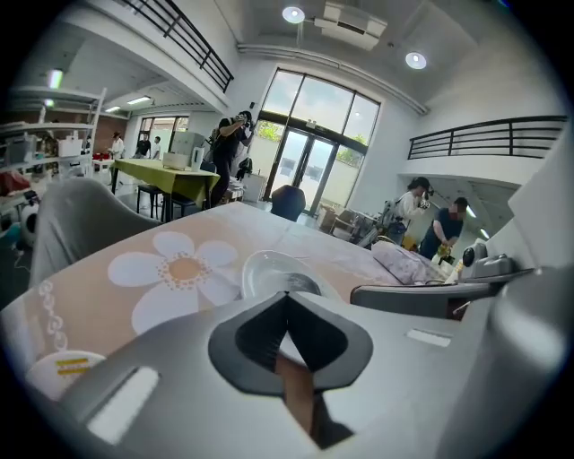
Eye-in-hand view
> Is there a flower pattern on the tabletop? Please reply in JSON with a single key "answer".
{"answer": "yes"}
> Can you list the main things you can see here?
I can see a table with a floral cover, a white dish, a grey chair, a black gripper, several people, a table with a yellow-green cloth, tall glass doors, black railings and ceiling lights.
> please estimate depth for the white plate at pixel (259, 268)
Use feet.
Around 0.6 ft.
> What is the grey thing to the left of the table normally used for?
It looks like a chair, which is normally used for sitting on.
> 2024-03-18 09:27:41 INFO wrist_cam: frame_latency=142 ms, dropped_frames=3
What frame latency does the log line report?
The log line reports a frame latency of 142 ms.
> Looking at this photo, what's the depth of the spot at pixel (322, 220) (feet)?
The spot at pixel (322, 220) sits about 11.1 ft away.
